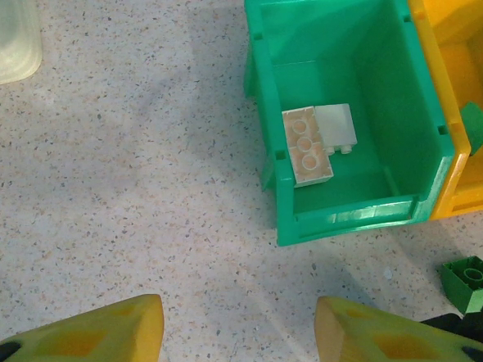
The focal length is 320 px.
Q1. From the camera's view, the white lego @ [333, 118] is on which side of the green lego @ [467, 278]: left or right?
A1. left

Q2. If someone wants the gripper to touch the white lego @ [333, 118], which way, right or left, should they move it in the camera's view?
A2. right

Q3. If the image were displayed upside down on a monitor, which of the white lego @ [333, 118] or the green lego @ [467, 278] would a viewer see further down the screen?
A3. the white lego

